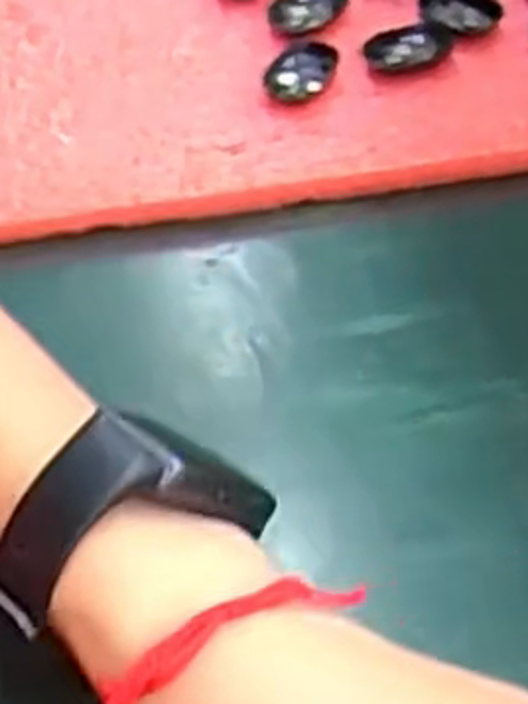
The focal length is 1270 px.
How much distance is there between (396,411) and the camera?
337 millimetres

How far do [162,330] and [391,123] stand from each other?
99 millimetres

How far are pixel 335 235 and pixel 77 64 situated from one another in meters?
0.109

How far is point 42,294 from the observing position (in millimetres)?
370

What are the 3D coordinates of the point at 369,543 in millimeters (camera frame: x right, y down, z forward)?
(26, 47, 313)

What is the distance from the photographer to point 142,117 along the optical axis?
40.7cm

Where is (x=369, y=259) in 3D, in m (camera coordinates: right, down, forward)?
(0.030, -0.026, 0.371)

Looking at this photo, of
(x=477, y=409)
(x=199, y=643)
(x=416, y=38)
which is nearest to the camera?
(x=199, y=643)

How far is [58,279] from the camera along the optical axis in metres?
0.376

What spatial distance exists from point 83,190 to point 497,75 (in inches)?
5.25

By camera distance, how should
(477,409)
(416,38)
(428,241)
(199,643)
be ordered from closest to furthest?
(199,643) < (477,409) < (428,241) < (416,38)

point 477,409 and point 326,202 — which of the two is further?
point 326,202

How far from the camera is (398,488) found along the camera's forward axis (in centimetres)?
32.3

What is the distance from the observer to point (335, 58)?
1.357 ft

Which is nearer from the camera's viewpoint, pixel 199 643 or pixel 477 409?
pixel 199 643

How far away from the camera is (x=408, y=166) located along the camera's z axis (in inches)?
15.30

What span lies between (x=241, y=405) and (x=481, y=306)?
0.236 ft

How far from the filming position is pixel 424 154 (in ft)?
1.281

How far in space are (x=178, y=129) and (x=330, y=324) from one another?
0.282ft

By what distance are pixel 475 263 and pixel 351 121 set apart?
0.212 feet

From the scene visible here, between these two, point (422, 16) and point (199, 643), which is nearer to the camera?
point (199, 643)

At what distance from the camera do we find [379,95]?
405 millimetres

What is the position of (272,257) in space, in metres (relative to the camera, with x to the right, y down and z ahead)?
(0.002, -0.027, 0.378)
